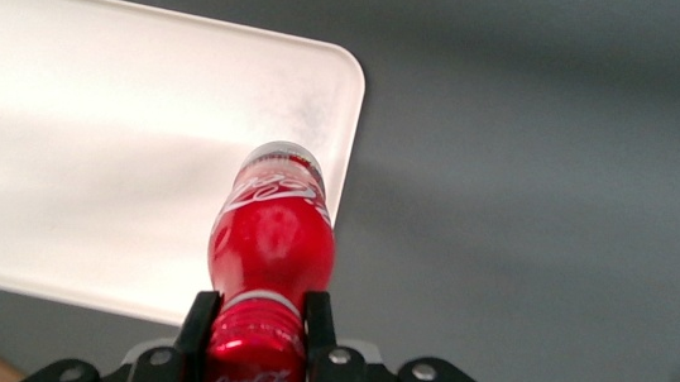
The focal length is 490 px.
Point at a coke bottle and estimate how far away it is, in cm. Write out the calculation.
Position in the image: (271, 249)
Endpoints: (212, 281), (326, 285)
Apparent size = √((326 − 212)² + (285 − 281)²) = 114 px
Actual size ≈ 4.0 cm
Distance = focal length × actual size / apparent size = 490 × 4.0 / 114 = 17.2 cm
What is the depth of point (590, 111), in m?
0.41
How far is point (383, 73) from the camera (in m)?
0.41
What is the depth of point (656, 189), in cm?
41.8
